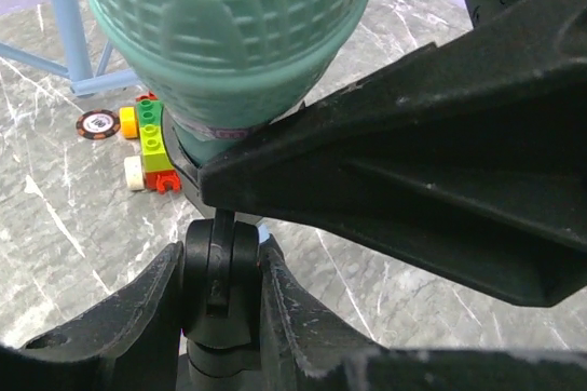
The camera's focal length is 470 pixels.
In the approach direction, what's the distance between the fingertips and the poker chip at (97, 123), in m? about 0.244 m
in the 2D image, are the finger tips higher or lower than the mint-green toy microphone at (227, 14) lower
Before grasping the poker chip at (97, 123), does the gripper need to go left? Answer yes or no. yes
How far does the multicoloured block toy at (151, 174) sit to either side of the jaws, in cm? left 6.6 cm
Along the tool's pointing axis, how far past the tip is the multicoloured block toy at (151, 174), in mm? about 161 mm
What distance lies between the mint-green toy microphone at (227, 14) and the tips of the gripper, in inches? about 3.8 in
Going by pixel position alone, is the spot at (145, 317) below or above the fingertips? below
